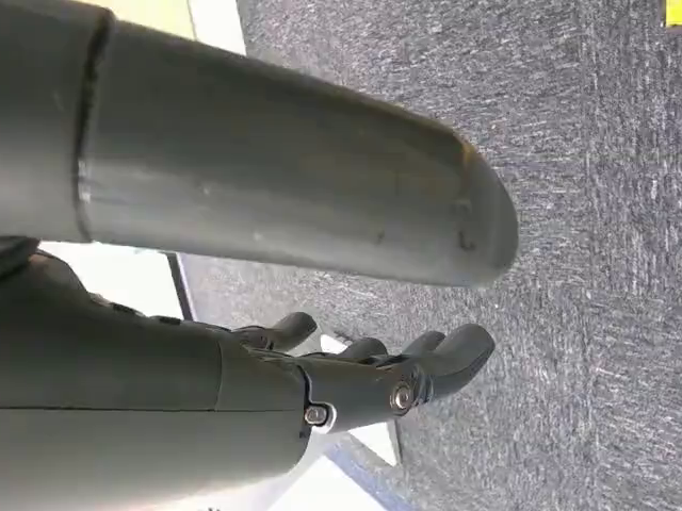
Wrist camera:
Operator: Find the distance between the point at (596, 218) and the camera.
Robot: Approx. 0.589 meters
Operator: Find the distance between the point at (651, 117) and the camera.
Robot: Approx. 0.503 meters
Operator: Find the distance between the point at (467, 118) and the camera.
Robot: Approx. 0.714 meters
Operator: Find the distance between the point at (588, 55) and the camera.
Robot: Approx. 0.540 meters
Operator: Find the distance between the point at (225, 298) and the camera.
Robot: Approx. 2.028 meters
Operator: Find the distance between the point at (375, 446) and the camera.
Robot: Approx. 1.261 meters
